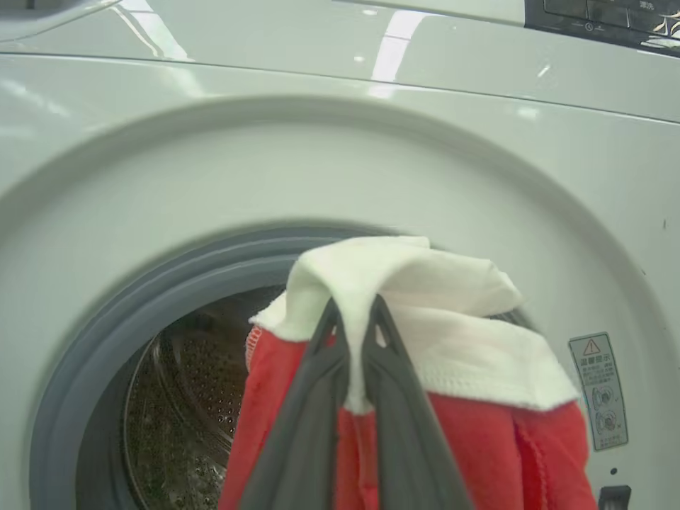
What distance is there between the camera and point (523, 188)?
0.589 feet

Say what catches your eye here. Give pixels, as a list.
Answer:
- clothes (467,341)

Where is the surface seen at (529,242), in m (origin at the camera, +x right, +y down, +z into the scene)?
(0.105, -0.007, 0.187)

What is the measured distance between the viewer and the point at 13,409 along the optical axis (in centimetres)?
18.7

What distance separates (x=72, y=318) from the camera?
18.5 cm

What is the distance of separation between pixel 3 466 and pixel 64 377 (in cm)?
6.9

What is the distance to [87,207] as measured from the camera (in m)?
0.181

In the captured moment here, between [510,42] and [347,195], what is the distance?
10.8 centimetres

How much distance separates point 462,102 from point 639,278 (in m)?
0.134

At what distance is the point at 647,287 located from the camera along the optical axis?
0.576 feet

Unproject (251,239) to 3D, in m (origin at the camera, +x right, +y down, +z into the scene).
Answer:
(-0.046, -0.008, 0.184)

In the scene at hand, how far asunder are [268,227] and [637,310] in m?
0.213

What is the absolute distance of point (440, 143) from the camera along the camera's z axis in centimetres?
17.9

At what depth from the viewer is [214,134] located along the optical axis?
0.591 ft

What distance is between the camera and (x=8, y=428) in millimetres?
187
